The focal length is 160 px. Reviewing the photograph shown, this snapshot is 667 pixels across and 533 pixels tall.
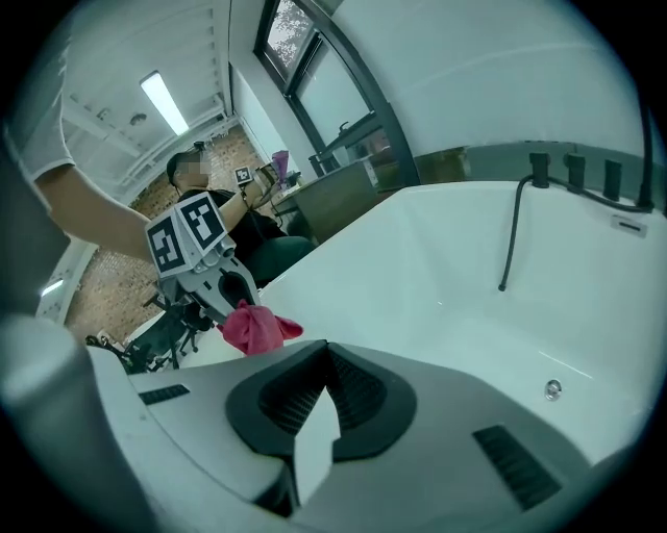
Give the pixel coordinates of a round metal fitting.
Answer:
(552,389)

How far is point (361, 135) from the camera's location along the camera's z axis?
996 mm

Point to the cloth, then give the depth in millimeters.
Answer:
(255, 327), 182 millimeters

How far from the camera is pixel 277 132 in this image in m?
1.29

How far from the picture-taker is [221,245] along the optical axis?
7.48 inches

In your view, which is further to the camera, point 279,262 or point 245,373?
point 279,262

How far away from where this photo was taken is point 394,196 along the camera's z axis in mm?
559

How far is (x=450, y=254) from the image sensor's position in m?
0.46

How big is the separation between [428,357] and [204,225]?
68.2 cm

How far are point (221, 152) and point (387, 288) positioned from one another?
3.29 m

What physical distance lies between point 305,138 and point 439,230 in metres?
1.69

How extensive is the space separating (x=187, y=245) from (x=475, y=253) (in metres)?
0.65

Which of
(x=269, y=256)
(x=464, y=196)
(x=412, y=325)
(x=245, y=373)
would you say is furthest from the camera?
(x=269, y=256)

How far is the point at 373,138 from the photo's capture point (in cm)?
99.3

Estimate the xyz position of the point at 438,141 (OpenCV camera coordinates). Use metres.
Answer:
(0.615, -0.723, 0.661)

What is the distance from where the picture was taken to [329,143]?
1359 millimetres

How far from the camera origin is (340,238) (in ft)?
1.56

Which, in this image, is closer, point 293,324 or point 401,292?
point 293,324

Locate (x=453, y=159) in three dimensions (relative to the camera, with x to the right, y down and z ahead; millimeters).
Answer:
(702, -612, 665)
